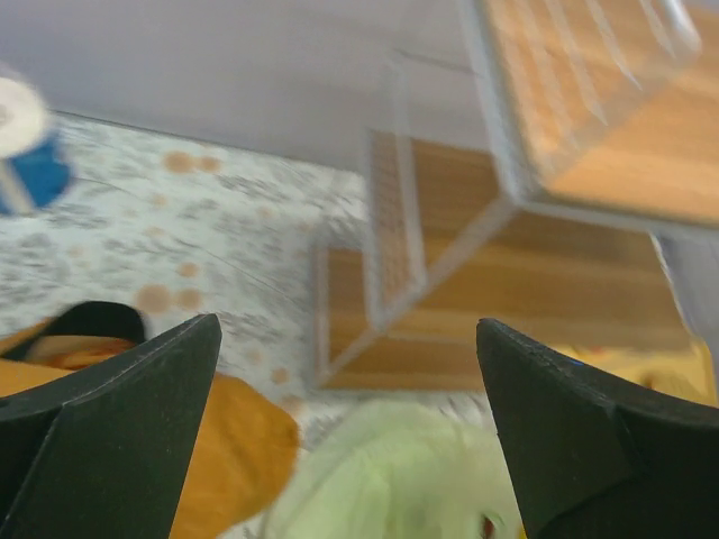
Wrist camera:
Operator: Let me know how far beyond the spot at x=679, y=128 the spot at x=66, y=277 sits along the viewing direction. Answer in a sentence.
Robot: From the viewpoint, the spot at x=66, y=277 is farther than the spot at x=679, y=128 by approximately 28.6 centimetres.
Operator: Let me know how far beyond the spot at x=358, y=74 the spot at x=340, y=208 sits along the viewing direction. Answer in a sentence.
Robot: From the viewpoint, the spot at x=340, y=208 is farther than the spot at x=358, y=74 by approximately 11.1 centimetres.
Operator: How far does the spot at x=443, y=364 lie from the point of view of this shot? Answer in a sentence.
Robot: The distance between the lens and the spot at x=443, y=364 is 58.1 centimetres.
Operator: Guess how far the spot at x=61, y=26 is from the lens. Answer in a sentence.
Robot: Measured from the camera, the spot at x=61, y=26 is 48.6 centimetres away.
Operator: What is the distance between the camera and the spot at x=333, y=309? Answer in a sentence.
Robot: Seen from the camera, the spot at x=333, y=309 lies at a depth of 56.6 centimetres.
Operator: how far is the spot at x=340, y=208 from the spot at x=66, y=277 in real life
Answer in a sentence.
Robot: A straight line from the spot at x=66, y=277 to the spot at x=340, y=208 would be 36.1 centimetres long.
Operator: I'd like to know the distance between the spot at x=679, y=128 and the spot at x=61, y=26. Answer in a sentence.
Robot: The spot at x=679, y=128 and the spot at x=61, y=26 are 59.3 centimetres apart.
